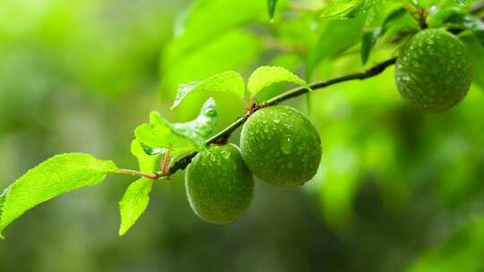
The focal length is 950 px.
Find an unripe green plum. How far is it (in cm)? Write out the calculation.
Pixel: (434, 71)
Endpoints: (429, 111), (437, 29)
Span in pixels = √((437 - 429)² + (111 - 29)²) = 82 px
Physical span ≈ 3.2 cm
Distance from the camera = focal length · physical span / span in pixels = 950 · 3.2 / 82 = 37.1 cm
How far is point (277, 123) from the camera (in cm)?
35.4
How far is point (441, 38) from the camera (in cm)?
37.0
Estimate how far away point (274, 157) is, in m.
0.352
